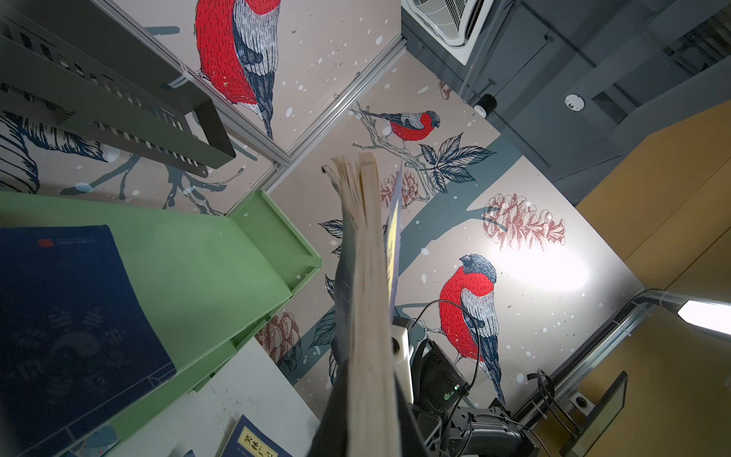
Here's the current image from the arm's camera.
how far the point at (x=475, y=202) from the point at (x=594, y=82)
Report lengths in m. ~1.874 m
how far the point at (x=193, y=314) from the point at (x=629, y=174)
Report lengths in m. ~1.914 m
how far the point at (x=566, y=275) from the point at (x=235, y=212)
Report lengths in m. ~0.888 m
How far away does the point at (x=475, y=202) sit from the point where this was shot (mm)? ~767 mm
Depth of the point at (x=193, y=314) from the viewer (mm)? ~275 mm
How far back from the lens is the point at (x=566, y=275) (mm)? ~742 mm
